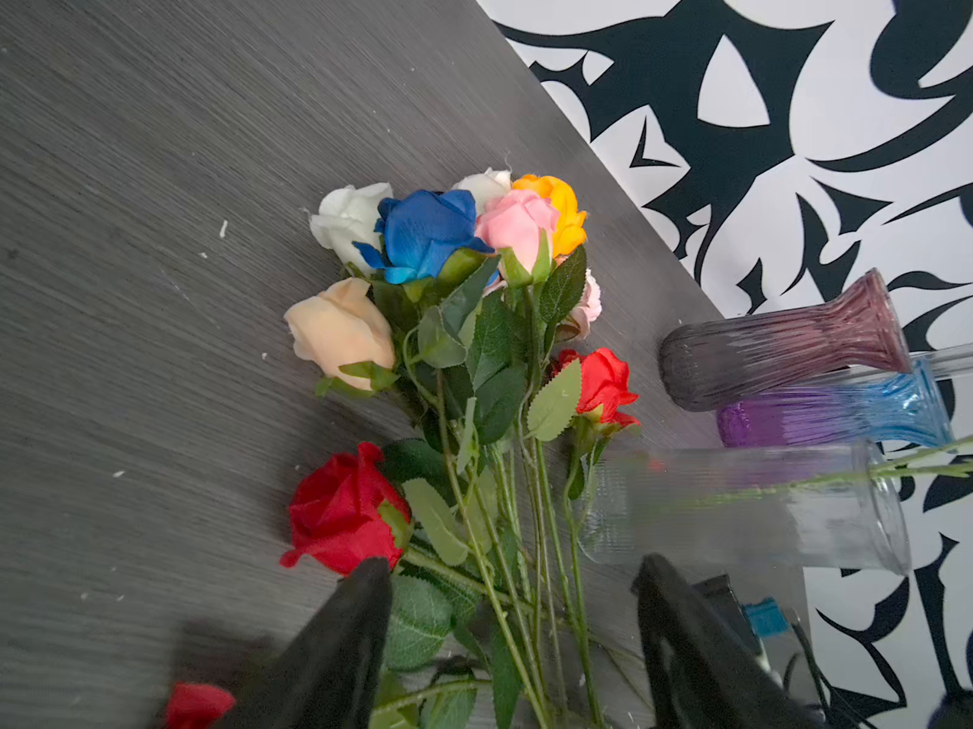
**Question:** Tell me if the tool tip is pointed at the red rose seen at (342,533) with no more than 4 cm of miss. Reply YES or NO.
**Answer:** NO.

**Question:** Give me the side offset to the purple vase seen at (731,358), measured from the fingertips. Answer in a sentence.
**Answer:** My estimate is 25.0 cm right.

**Question:** gap between jaw tips and the stem seen at (464,684)? Tell me briefly.
**Answer:** Estimated at 18.8 cm.

